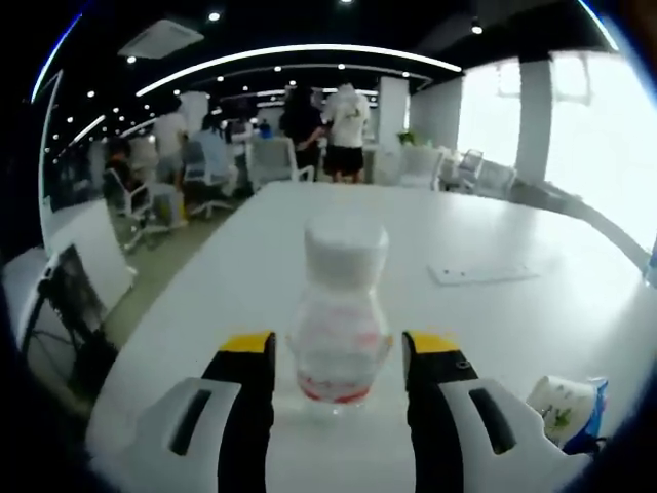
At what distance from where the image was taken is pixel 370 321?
0.085 meters

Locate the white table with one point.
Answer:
(535, 308)

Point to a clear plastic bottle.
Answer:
[339, 318]

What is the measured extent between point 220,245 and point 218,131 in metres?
2.446

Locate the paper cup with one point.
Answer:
(564,406)

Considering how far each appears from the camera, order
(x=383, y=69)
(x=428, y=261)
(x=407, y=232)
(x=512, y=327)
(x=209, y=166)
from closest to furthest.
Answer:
(x=512, y=327) → (x=428, y=261) → (x=407, y=232) → (x=209, y=166) → (x=383, y=69)

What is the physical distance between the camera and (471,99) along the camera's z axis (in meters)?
2.817

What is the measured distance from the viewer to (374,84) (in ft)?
15.656

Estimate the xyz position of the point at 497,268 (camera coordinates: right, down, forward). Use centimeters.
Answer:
(32.6, 5.6, 35.4)

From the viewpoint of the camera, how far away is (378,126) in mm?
4912

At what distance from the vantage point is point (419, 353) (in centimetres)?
7.9

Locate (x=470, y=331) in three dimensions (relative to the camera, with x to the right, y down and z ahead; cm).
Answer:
(17.5, 11.8, 22.9)

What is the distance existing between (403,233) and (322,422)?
0.407 m

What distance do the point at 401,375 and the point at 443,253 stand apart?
0.943 feet

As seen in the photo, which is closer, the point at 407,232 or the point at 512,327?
the point at 512,327

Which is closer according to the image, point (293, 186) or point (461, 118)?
point (293, 186)

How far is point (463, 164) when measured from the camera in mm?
2447

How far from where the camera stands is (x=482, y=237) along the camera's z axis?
0.474 metres

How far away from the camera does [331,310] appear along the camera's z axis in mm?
81

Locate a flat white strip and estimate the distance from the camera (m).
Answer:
[482,273], 0.340 m

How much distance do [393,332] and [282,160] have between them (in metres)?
1.999
